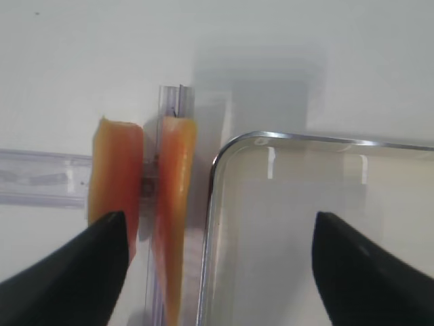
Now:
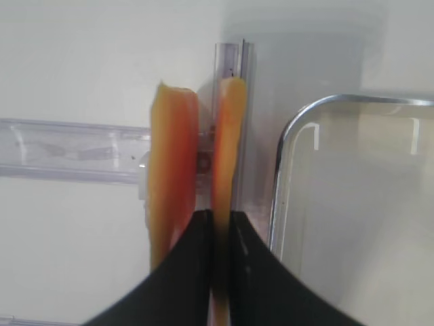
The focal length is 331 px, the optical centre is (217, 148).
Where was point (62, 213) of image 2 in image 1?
[10, 236]
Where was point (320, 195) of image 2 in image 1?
[249, 216]
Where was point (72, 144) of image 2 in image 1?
[25, 170]
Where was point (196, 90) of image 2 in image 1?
[142, 124]
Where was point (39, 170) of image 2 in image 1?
out of view
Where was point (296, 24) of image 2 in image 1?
[225, 73]
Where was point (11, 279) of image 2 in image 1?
out of view
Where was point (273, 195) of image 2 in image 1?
[208, 217]
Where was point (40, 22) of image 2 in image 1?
[2, 61]
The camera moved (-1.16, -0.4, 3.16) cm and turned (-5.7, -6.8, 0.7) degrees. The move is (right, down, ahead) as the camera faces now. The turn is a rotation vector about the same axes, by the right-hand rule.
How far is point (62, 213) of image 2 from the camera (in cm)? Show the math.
Match in image 1: (10, 236)
Lens distortion: small
With the camera's turn undone = (10, 236) rotated by (5.7, 6.8, -0.7) degrees = (65, 199)
Disparity in y = 199 − 213 = -14 px
Pixels from centre = 199 − 148 = 51 px
Depth = (focal length × move down − pixels from centre × move ahead) / disparity = (331 × (-0.4) − 51 × 3.16) / (-14) = (-132.4 − 161.16) / (-14) = -293.56 / (-14) = 21.0 cm
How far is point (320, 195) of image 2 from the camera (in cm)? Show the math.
Match in image 1: (249, 216)
Lens distortion: small
With the camera's turn undone = (249, 216) rotated by (5.7, 6.8, -0.7) degrees = (289, 183)
Disparity in x = 289 − 320 = -31 px
Pixels from centre = 289 − 217 = 72 px
Depth = (focal length × move right − pixels from centre × move ahead) / disparity = (331 × (-1.16) − 72 × 3.16) / (-31) = (-383.96 − 227.52) / (-31) = -611.48 / (-31) = 19.7 cm
